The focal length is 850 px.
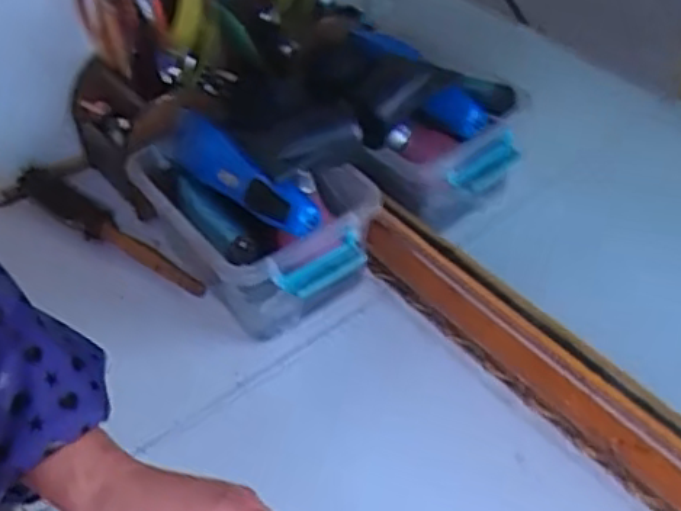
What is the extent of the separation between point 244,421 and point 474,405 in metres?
0.183

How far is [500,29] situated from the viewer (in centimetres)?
102.8

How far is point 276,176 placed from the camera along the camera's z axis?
633mm

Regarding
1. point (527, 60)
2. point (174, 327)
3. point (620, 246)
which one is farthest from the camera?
point (527, 60)

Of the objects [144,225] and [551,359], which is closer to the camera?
[551,359]

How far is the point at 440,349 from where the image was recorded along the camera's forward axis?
67.2 cm

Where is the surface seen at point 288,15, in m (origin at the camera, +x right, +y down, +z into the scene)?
(-0.049, -0.224, 0.794)

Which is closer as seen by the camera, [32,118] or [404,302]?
[404,302]

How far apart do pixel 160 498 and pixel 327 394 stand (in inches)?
11.20

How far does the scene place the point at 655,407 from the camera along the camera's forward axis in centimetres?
54.6

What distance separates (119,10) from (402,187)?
0.294 meters

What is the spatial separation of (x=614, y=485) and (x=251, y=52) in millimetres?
521

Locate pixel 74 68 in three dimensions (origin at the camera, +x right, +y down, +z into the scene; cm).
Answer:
(-25.8, -18.1, 82.5)

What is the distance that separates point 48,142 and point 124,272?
0.630 feet

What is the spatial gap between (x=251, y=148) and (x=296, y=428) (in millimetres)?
223

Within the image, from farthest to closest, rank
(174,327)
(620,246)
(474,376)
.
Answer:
(620,246), (174,327), (474,376)

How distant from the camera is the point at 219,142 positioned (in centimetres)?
69.5

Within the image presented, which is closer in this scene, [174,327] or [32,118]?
[174,327]

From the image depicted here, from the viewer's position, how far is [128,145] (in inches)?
29.87

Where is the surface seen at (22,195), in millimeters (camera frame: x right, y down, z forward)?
(-313, -59, 836)

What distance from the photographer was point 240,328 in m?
0.698

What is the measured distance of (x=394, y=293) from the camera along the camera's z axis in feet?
2.330

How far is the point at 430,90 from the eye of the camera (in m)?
0.701
